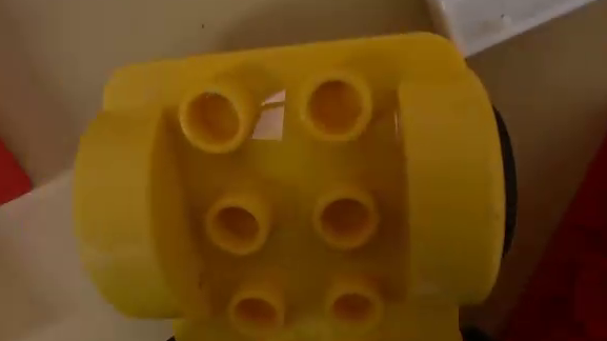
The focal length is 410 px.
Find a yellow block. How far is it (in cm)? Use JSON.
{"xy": [289, 176], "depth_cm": 6.0}
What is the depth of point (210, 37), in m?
0.07
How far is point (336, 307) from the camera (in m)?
0.07
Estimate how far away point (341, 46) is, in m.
0.06
